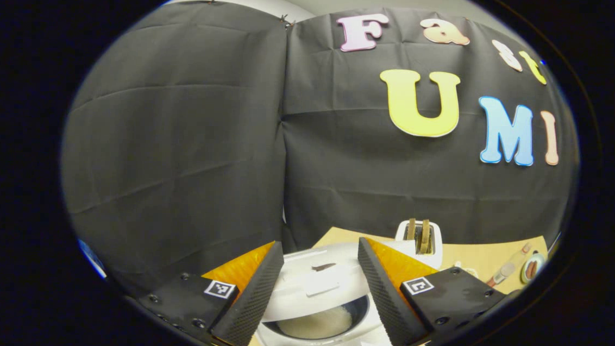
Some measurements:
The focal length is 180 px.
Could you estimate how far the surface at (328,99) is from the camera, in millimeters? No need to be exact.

Around 726 mm

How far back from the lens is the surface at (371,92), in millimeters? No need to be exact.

Around 618 mm

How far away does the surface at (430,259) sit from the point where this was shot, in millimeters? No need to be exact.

Around 261 mm

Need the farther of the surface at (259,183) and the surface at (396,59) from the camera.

The surface at (259,183)

